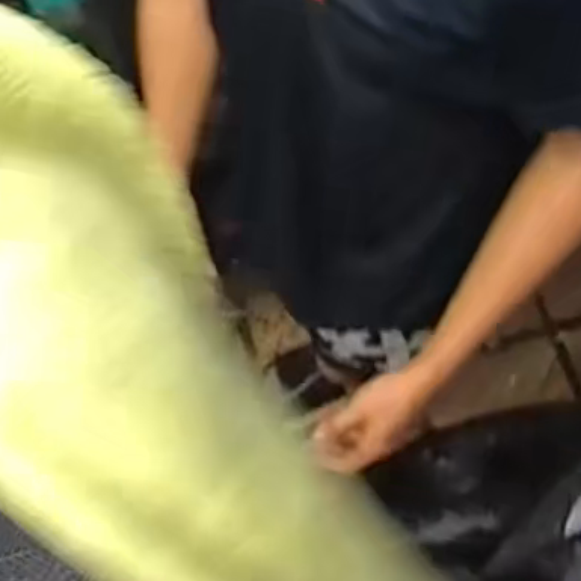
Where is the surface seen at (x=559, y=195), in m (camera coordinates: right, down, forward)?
(0.221, -0.077, 0.728)

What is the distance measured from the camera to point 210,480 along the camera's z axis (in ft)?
1.039

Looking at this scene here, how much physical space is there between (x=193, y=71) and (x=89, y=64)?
62.1 centimetres

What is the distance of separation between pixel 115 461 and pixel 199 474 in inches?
1.40

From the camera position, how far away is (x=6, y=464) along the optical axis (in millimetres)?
275

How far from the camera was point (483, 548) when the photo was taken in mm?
1386

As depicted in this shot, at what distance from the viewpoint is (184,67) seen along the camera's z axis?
3.024 feet

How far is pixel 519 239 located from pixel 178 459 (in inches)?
20.09

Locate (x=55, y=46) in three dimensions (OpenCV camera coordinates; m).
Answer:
(-0.084, -0.087, 0.311)

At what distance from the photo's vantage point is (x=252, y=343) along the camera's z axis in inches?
68.97

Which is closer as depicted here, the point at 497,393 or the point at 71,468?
the point at 71,468

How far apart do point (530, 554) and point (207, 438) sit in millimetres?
1142

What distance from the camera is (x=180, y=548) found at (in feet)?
1.021

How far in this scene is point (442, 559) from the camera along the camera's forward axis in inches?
56.49

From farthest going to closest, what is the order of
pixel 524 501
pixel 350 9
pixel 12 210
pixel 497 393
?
pixel 497 393, pixel 524 501, pixel 350 9, pixel 12 210

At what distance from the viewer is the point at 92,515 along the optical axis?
29.4cm

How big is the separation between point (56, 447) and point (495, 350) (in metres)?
1.512

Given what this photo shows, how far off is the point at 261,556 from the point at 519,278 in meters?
0.484

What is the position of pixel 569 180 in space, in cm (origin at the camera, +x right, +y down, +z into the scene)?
(22.7, -8.8, 72.2)

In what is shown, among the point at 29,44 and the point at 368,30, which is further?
the point at 368,30

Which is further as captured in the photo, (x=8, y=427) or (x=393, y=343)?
(x=393, y=343)

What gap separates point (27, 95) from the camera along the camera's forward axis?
0.299 metres

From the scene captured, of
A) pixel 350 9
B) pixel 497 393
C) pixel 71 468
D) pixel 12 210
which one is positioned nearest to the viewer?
pixel 12 210
